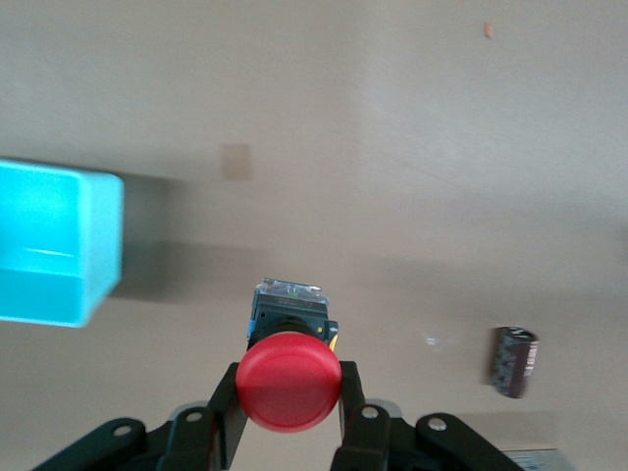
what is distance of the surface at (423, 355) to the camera roughly 367 millimetres
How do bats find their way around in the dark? Many bats use echolocation, listening for echoes of the sounds they make.
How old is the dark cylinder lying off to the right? I can't tell its age from the photo.
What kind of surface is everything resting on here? A smooth, pale greyish surface
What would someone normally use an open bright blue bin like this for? Holding or storing things
